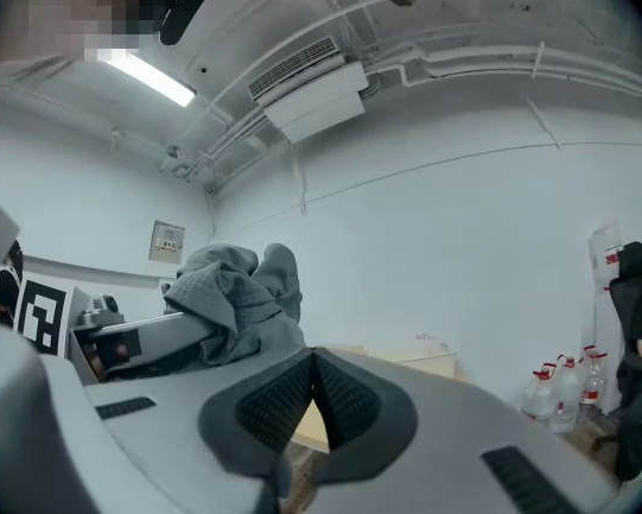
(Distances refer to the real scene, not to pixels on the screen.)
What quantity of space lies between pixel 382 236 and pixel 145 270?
2.879 meters

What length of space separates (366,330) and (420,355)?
0.670m

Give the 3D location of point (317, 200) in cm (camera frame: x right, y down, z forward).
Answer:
(-3.5, -60.1, 184.1)

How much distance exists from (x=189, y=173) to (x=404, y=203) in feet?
9.915

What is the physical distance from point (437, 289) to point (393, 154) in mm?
1285

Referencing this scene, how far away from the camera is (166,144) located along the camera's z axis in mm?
1620

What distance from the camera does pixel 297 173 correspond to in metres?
1.963

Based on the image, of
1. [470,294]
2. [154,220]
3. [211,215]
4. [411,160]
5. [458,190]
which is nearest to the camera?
[470,294]

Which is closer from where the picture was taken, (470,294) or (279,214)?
(470,294)

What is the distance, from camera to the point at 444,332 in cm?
115.0

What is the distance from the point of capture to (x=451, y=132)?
1.289m

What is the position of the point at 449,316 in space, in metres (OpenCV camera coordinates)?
(0.954, 0.438, 1.150)

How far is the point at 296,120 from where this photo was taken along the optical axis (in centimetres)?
158.7

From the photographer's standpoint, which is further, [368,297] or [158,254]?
[158,254]

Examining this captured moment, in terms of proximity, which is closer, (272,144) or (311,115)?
(311,115)

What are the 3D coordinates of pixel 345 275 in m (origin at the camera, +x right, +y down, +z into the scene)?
(0.222, 0.169, 1.586)

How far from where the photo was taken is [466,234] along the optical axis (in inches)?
45.56

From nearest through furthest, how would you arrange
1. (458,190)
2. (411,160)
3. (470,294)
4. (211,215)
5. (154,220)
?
(470,294)
(458,190)
(411,160)
(154,220)
(211,215)

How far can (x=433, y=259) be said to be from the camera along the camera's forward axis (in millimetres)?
1263

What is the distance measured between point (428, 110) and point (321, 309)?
7.591 feet

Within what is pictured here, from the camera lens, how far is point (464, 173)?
1.194 metres

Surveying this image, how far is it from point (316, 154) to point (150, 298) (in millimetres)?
2913

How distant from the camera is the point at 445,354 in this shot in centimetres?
60.0
